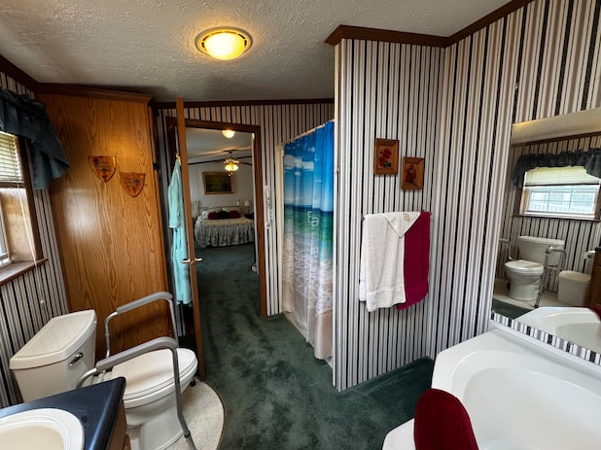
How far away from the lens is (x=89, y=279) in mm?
1803

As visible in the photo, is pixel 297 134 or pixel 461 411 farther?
pixel 297 134

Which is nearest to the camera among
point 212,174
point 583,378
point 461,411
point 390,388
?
point 461,411

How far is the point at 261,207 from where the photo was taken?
109 inches

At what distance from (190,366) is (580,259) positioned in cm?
211

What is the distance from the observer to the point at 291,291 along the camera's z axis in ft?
9.23

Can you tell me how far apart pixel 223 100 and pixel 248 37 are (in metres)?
1.13

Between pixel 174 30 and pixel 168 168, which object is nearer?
pixel 174 30

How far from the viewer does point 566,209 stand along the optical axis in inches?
50.1

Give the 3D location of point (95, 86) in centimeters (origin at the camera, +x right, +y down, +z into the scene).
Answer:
(-147, -100, 187)

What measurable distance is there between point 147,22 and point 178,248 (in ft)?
4.88

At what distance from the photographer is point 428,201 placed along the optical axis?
183 cm

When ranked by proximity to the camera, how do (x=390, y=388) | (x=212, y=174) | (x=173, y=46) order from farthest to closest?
(x=212, y=174), (x=390, y=388), (x=173, y=46)

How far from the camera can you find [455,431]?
67cm

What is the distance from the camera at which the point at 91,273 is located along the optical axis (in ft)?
5.91

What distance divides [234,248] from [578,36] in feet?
19.0

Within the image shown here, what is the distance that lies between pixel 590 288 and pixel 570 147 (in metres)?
0.66

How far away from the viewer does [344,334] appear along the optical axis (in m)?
1.73

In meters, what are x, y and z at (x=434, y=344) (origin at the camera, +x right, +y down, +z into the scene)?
(1.03, 0.92, 2.00)

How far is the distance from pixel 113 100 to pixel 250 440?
7.55 feet

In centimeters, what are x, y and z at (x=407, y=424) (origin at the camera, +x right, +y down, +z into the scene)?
(45, 83, 108)

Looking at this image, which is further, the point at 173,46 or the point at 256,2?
the point at 173,46

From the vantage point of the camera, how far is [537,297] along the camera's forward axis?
137 cm
